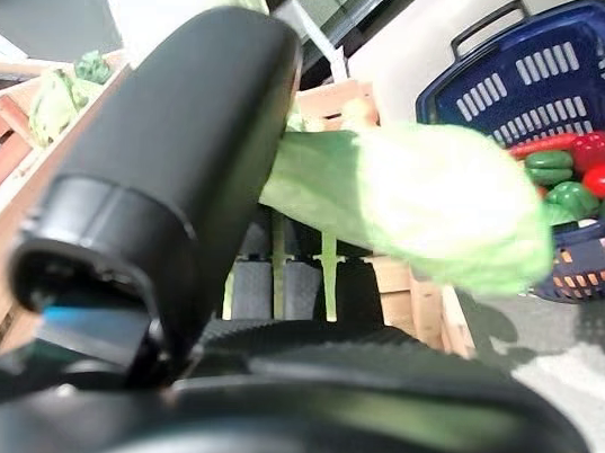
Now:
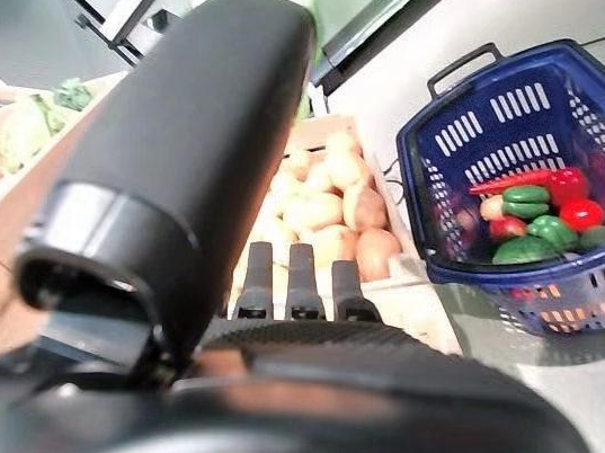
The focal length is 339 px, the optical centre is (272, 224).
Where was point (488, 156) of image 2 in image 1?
[512, 120]
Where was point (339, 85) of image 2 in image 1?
[360, 46]
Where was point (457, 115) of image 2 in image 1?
[481, 77]
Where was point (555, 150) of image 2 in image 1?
[583, 113]
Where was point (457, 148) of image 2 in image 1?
[480, 112]
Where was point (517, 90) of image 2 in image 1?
[545, 51]
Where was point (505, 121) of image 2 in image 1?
[531, 83]
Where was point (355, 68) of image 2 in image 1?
[376, 27]
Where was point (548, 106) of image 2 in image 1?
[576, 67]
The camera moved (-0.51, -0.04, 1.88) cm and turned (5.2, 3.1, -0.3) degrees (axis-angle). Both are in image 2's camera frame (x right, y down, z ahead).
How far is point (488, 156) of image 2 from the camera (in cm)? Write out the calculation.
Same point in image 1: (512, 120)
Lens distortion: small
Corrected for the turn = (512, 120) rotated by (-5.2, -3.1, 0.3) degrees = (481, 157)
Parallax in x = 481 - 488 = -7 px, too small to triangulate
Depth ≈ 74.0 cm
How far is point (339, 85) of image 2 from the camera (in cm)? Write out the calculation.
Same point in image 1: (360, 46)
Lens distortion: small
Corrected for the turn = (360, 46) rotated by (-5.2, -3.1, 0.3) degrees = (338, 86)
Parallax in x = 338 - 339 = -1 px, too small to triangulate
Depth ≈ 190.3 cm
